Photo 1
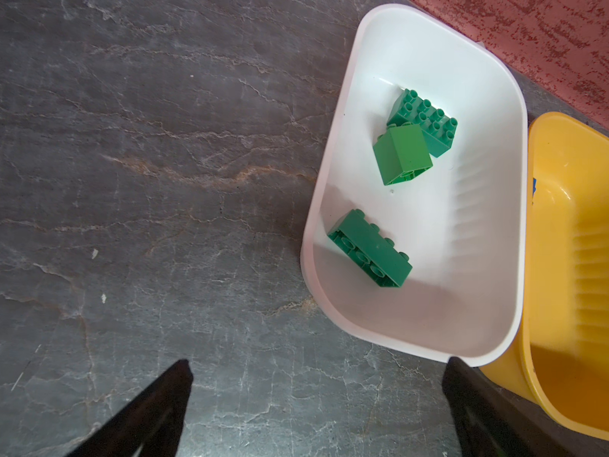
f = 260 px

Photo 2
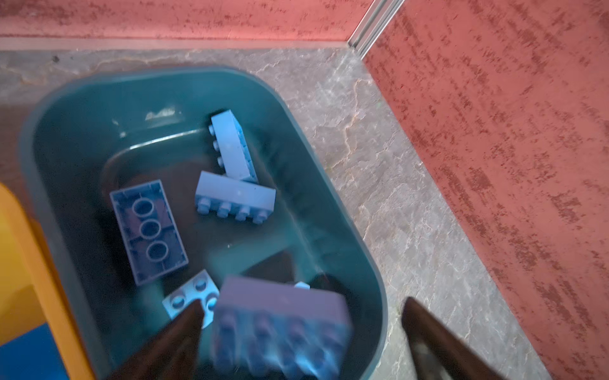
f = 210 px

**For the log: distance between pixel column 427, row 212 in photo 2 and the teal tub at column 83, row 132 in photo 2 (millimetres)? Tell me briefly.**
roughly 395 mm

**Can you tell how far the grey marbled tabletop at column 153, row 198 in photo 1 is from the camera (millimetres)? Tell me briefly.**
198 mm, roughly.

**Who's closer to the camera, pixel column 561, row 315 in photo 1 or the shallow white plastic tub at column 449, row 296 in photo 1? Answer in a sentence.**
The shallow white plastic tub at column 449, row 296 in photo 1 is the nearer one.

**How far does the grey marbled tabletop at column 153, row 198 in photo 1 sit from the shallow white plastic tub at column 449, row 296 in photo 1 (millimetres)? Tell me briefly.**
Somewhere around 250 mm.

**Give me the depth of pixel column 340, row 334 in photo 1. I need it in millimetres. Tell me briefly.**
Looks like 209 mm.

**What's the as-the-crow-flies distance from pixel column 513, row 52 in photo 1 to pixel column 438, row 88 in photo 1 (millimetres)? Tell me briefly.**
roughly 197 mm

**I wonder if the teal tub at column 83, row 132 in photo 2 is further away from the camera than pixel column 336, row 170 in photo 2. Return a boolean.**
False

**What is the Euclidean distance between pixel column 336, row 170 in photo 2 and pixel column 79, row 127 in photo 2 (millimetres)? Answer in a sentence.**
It comes to 238 mm.

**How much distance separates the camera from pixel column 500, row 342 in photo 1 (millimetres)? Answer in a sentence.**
I'd say 164 mm.

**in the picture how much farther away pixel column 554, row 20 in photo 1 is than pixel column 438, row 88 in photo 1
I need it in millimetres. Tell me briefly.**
40 mm.

